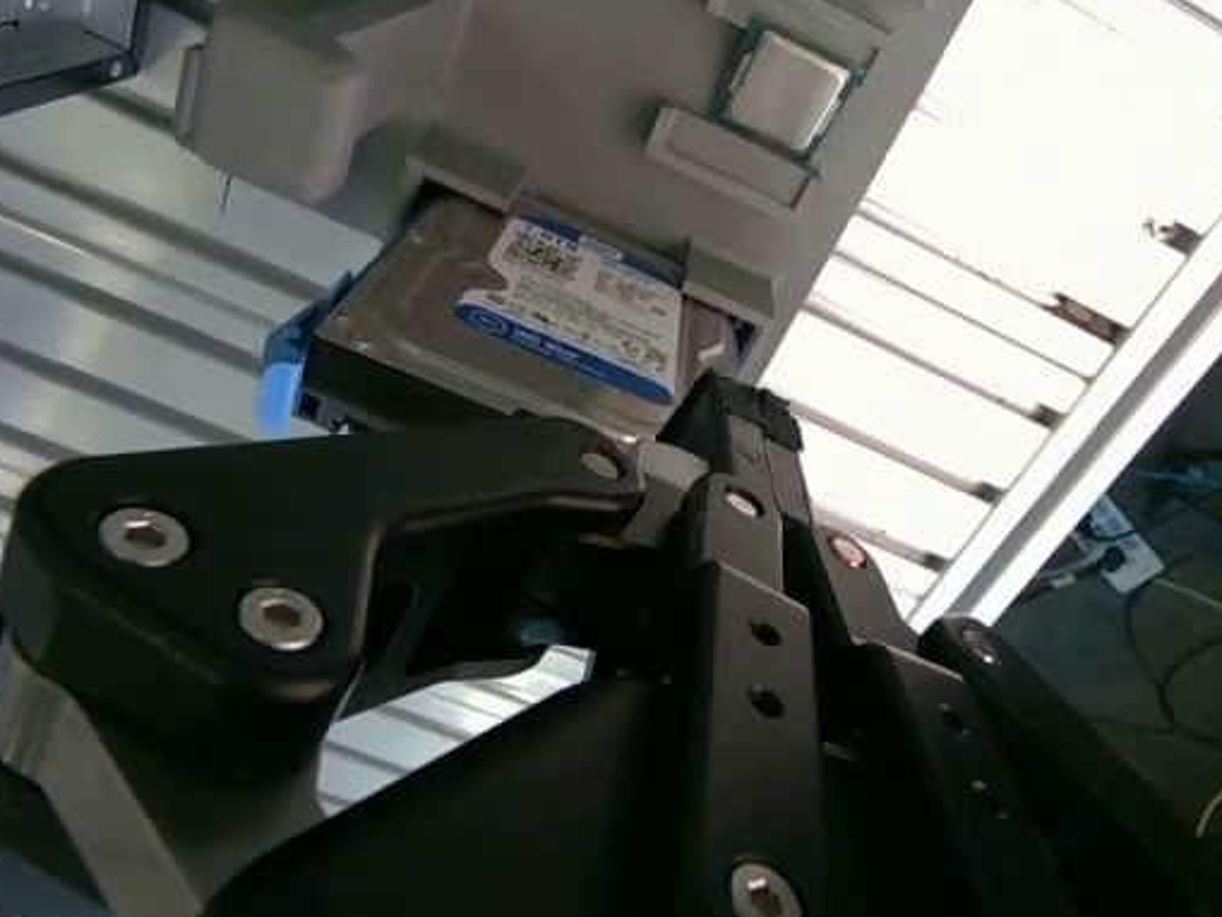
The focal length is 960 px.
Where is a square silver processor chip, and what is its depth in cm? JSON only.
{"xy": [788, 90], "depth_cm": 30.0}
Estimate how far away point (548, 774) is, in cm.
7.8
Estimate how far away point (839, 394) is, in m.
0.375
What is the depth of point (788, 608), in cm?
10.4
